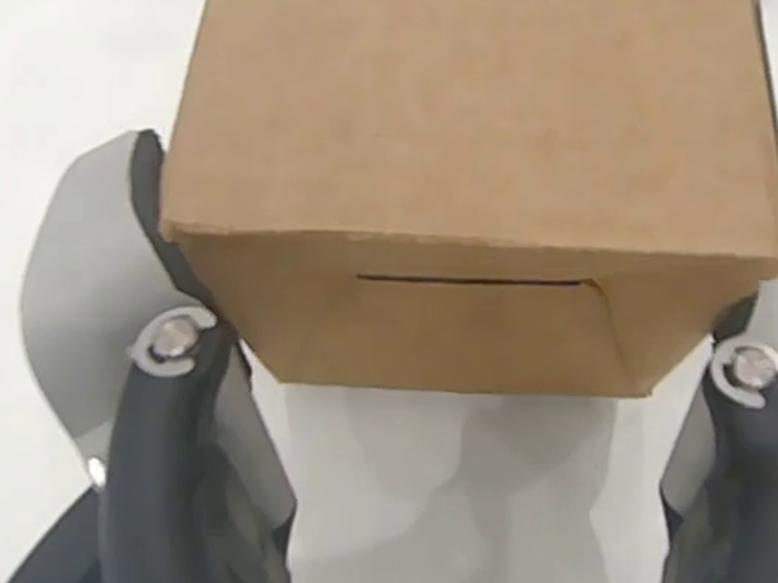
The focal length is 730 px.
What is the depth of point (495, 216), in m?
0.087
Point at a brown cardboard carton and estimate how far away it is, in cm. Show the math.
Position in the image: (474, 142)
Edges: (190, 64), (771, 99)
Apparent span = sqrt((771 - 190)^2 + (99 - 64)^2) = 582 px
Real span: about 7.8 cm
Distance = focal length * real span / apparent span = 730 * 7.8 / 582 = 9.8 cm
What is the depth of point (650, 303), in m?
0.099
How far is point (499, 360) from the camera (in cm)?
12.7
